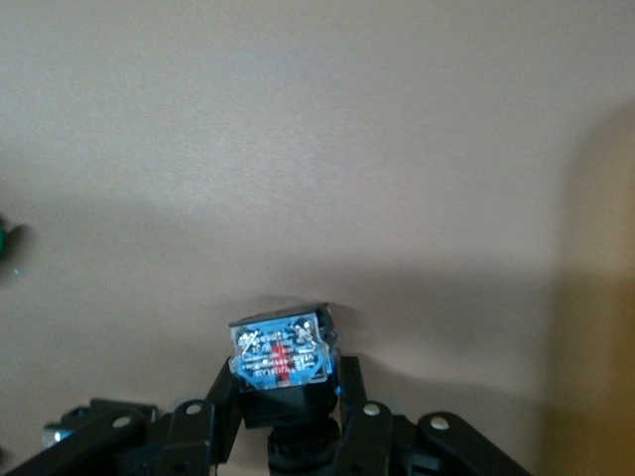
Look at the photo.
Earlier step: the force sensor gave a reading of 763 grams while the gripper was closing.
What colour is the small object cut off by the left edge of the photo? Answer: Green
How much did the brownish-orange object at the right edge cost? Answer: Can't tell from the photo
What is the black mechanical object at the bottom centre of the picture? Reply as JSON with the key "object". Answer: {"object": "robot gripper"}
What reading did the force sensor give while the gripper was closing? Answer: The force sensor gave a reading of 763 grams.
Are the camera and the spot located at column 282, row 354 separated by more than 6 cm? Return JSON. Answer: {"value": true}
